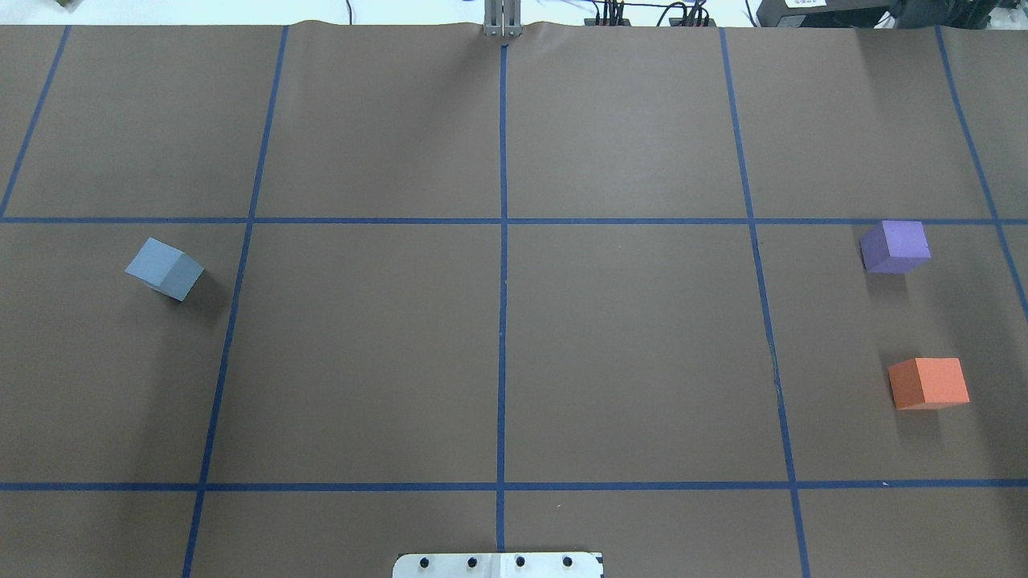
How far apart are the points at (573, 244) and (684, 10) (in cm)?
62.9
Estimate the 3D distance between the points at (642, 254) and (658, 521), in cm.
39.1
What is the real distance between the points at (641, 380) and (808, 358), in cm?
24.9
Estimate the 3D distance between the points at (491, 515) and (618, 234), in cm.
45.8
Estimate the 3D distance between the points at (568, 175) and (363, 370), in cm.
45.1
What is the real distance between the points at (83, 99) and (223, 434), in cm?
66.3
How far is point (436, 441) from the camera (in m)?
0.780
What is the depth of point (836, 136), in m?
0.974
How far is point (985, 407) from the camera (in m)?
0.808
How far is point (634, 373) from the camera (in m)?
0.818
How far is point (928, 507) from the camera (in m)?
0.757
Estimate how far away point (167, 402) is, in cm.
79.2
